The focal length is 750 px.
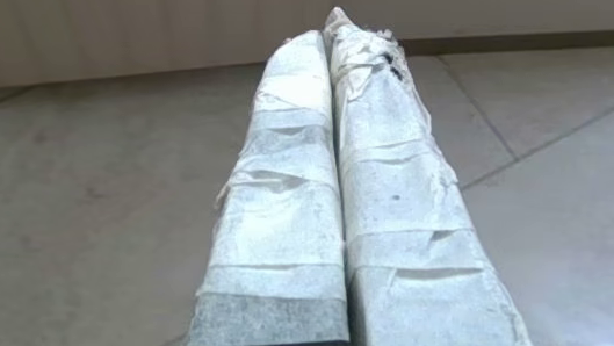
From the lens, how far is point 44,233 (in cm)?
77.2

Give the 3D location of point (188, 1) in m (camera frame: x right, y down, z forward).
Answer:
(-0.115, -0.166, 0.708)

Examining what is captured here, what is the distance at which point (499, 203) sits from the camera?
2.709 feet

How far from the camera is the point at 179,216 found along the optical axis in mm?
788

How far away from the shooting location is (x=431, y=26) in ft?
2.691

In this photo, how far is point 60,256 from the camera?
2.504 feet

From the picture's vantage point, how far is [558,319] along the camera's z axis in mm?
788

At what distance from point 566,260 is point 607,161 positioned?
13.0 centimetres

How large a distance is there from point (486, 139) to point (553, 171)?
0.079 metres

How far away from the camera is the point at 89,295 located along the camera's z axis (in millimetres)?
751

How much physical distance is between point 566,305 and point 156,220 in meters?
0.432

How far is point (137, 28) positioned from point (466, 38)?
379 millimetres

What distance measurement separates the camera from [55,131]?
2.680 ft

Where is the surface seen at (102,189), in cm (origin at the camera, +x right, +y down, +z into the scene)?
(-21.8, 1.7, 79.4)

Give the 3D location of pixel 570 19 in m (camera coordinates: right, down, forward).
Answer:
(0.295, -0.174, 0.837)

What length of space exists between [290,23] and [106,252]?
0.301 m

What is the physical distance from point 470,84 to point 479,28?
0.069m

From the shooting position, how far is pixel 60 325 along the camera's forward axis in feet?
2.417
